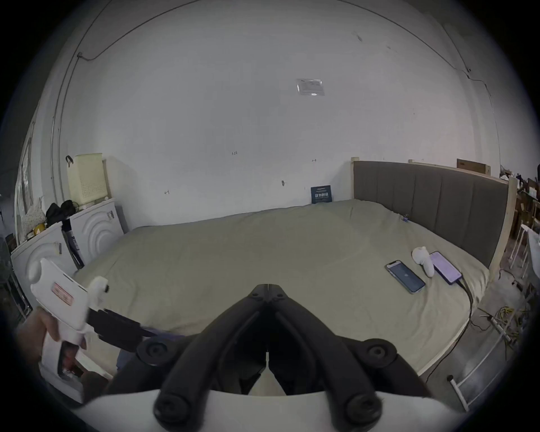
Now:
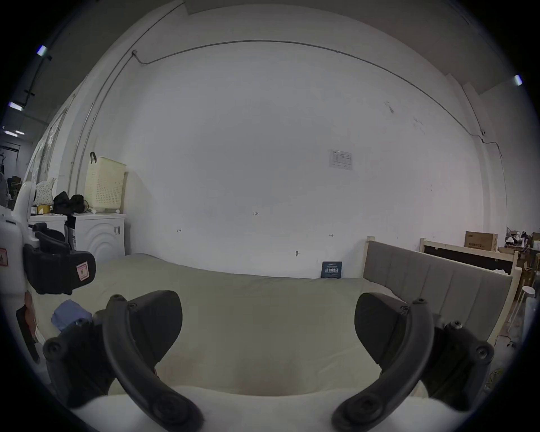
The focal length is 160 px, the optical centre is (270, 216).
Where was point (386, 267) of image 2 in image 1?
[374, 183]
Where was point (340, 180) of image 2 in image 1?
[313, 106]
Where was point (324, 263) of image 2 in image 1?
[312, 189]
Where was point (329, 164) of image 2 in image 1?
[298, 93]
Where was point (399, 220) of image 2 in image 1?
[383, 141]
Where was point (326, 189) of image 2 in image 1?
[299, 117]
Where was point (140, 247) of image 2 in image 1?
[136, 221]
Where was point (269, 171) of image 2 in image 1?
[238, 111]
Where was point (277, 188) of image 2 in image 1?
[249, 124]
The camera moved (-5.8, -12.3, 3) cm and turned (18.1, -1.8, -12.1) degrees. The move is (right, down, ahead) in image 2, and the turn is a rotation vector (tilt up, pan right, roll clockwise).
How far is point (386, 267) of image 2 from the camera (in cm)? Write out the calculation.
Same point in image 1: (374, 183)
Lens distortion: too large to triangulate
Depth by eye: about 83.8 cm
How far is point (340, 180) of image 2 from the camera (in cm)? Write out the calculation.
Same point in image 1: (313, 106)
Lens distortion: too large to triangulate
Depth by eye: about 121.8 cm
